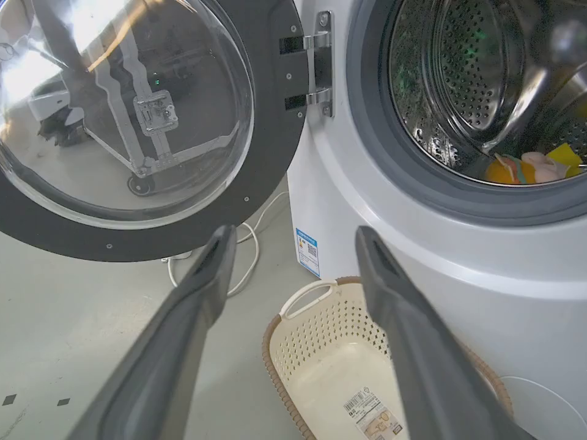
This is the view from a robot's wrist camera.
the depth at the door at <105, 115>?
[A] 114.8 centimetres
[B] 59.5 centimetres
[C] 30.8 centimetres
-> C
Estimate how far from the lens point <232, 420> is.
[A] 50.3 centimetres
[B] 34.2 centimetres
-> A
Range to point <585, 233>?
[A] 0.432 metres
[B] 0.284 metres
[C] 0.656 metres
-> B
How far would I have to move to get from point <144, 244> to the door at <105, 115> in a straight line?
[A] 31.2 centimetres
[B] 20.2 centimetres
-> B
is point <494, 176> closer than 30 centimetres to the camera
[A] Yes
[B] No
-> B
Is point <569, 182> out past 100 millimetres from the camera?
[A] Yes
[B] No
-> A
